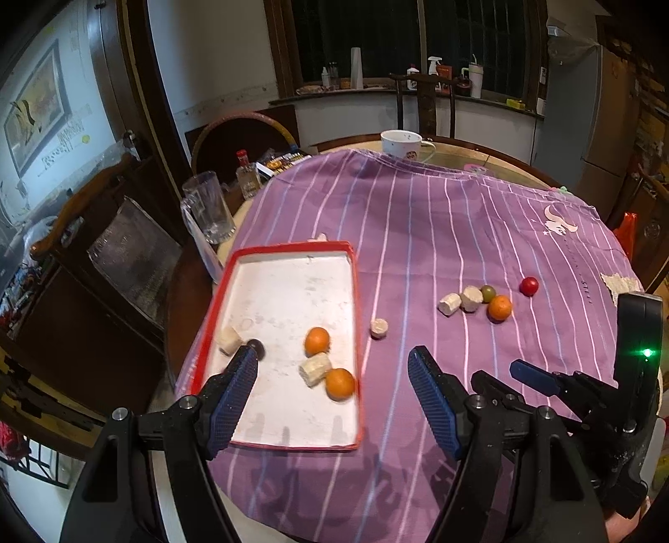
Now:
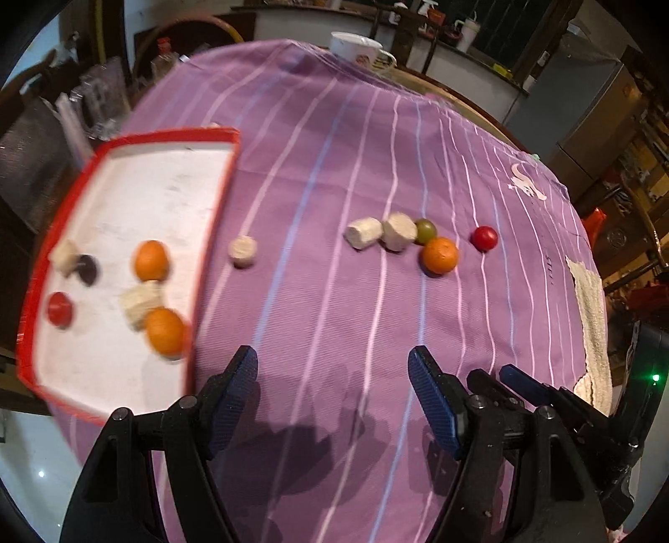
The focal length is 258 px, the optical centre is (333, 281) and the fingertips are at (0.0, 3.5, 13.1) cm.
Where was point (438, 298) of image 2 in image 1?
[503, 336]
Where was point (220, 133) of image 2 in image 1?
[335, 244]
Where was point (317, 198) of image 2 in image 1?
[415, 285]
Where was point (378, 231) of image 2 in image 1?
[458, 301]
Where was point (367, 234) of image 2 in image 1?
[452, 305]
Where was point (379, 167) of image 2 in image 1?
[448, 252]
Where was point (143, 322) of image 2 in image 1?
[318, 380]
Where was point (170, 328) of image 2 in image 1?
[347, 382]
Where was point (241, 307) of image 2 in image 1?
[384, 364]
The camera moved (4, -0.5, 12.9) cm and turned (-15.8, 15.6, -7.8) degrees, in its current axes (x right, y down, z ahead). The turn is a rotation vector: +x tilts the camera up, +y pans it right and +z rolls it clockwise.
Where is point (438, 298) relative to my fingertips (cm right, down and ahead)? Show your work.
Match in image 1: (503, 336)
Lens distortion: too large to triangulate
Depth by eye: about 23.1 cm
Right of the camera: about 10.0 cm
Down from the camera: about 1.6 cm
From the fingertips = (right, down, depth) - fingertips = (10.0, 1.6, 23.1) - (0.0, 3.5, 13.1) = (10.0, -1.9, 10.0) cm
If I closed now, would that point be between the fingertips? no
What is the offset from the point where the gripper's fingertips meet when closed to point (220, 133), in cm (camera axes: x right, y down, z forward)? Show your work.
Match in image 1: (335, 244)
Lens distortion: too large to triangulate
Depth by eye: about 23.3 cm
Right of the camera: about -12.6 cm
Down from the camera: about -16.6 cm
From the fingertips = (right, down, depth) - fingertips = (-12.6, -16.6, 23.3) - (0.0, 3.5, 13.1) = (-12.6, -20.1, 10.2) cm
If I closed now, would that point be between the fingertips? no
